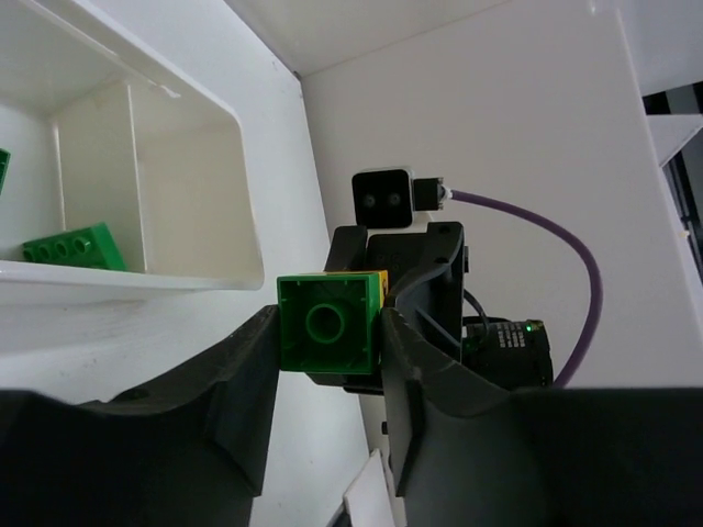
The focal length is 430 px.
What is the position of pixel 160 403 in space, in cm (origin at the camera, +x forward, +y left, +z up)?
(6.7, 3.0, -2.1)

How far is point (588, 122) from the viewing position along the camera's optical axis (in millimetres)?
689

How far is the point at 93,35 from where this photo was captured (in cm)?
22.3

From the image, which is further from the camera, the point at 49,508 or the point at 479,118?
the point at 479,118

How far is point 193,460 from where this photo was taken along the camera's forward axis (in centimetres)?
6.2

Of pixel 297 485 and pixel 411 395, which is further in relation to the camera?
pixel 297 485

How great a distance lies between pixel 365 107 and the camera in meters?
0.802

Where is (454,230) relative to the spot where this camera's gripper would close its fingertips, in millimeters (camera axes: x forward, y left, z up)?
(105, -65, 40)

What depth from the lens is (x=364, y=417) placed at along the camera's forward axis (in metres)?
0.774

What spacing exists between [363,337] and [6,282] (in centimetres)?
12.8

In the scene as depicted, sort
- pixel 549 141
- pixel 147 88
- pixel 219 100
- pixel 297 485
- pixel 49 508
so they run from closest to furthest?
pixel 49 508, pixel 147 88, pixel 219 100, pixel 297 485, pixel 549 141

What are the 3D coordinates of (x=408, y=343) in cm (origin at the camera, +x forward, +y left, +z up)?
(10.6, -1.3, -1.8)

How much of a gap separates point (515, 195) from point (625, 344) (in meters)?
0.290

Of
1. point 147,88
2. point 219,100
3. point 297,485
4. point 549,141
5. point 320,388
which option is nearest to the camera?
point 147,88

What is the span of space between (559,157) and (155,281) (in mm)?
679

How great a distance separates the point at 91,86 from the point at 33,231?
0.094 m

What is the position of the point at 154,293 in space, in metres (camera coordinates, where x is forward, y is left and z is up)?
(0.263, 0.123, -0.015)

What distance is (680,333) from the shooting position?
646 millimetres

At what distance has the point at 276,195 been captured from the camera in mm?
594

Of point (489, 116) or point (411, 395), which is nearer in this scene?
point (411, 395)

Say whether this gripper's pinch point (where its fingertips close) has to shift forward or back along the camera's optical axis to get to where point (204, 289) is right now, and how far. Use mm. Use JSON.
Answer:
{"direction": "forward", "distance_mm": 108}

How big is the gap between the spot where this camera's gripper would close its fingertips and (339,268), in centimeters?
8.7

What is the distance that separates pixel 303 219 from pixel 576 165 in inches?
17.66

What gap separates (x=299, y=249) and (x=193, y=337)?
27.9cm

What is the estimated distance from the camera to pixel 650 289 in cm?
65.8

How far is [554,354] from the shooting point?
691 millimetres

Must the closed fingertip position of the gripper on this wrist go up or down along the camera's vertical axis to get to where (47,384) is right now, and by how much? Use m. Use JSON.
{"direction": "down", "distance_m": 0.050}
